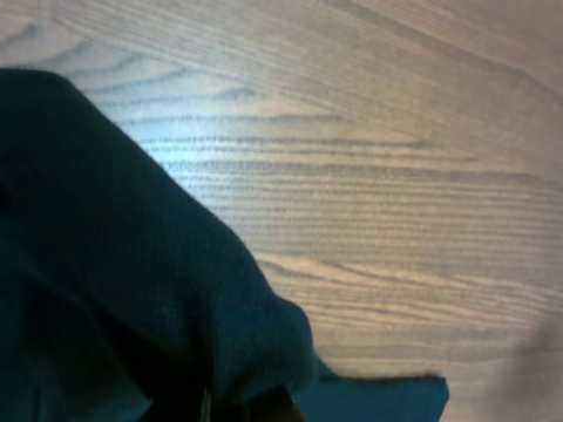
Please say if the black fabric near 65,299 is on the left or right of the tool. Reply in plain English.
That's left.

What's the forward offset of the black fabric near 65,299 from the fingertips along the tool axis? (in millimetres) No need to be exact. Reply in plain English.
114 mm in the pointing direction.

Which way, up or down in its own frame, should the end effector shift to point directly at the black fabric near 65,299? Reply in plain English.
Move down.

